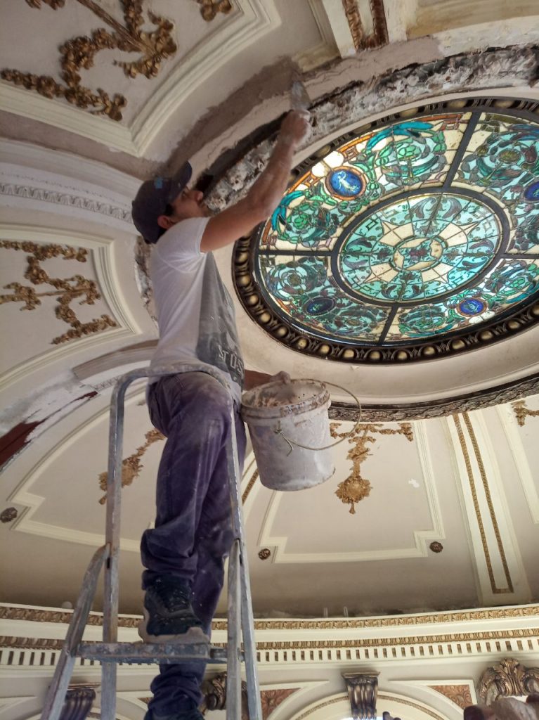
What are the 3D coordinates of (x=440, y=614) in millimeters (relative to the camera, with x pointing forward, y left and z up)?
(5523, -1695, -2511)

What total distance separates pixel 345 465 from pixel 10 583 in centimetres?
318

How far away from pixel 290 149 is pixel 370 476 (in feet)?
14.6

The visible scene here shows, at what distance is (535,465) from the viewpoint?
5672 mm

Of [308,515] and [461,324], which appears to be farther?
[308,515]

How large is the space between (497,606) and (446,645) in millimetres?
639

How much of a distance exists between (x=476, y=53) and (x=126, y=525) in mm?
4666

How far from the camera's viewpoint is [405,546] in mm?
6105

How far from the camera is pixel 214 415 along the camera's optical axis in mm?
1448

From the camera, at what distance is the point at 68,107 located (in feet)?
7.75

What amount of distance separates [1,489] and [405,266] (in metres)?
3.50

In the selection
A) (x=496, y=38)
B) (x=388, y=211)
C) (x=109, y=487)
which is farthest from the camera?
(x=388, y=211)

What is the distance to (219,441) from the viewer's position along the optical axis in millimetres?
1472

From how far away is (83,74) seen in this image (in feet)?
7.47

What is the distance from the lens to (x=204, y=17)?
216 centimetres

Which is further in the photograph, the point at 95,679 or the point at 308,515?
the point at 308,515

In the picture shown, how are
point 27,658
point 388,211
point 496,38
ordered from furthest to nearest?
point 27,658, point 388,211, point 496,38

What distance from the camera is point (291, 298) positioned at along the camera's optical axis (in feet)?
12.9

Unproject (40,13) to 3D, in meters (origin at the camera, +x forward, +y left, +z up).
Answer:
(2.08, 0.85, 1.29)

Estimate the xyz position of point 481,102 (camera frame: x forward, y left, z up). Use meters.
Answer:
(2.66, -1.01, 1.23)

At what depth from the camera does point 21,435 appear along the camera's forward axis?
13.4 feet

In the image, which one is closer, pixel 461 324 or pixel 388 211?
pixel 388 211

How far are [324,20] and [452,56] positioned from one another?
56 cm
